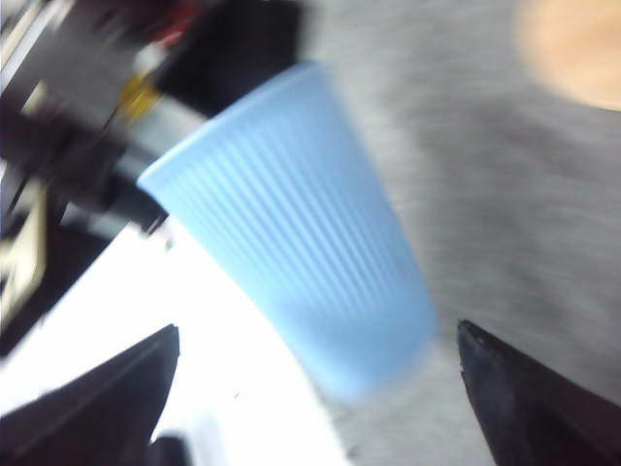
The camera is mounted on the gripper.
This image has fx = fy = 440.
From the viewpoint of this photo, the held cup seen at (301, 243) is 4.7 inches away.
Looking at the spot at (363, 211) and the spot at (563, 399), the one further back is the spot at (363, 211).
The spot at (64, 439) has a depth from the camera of 3.0 inches.
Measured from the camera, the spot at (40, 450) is 2.7 inches away.
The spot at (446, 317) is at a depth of 9.8 inches.
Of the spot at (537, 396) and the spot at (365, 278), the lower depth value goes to the spot at (537, 396).
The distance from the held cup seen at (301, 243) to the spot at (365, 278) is 0.9 inches.
